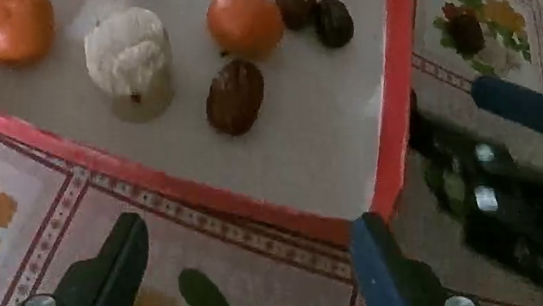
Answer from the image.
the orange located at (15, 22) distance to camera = 145 millimetres.
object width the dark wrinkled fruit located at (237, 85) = 20 millimetres.
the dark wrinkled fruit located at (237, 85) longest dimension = 30 millimetres.
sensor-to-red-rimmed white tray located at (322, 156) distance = 179 millimetres.
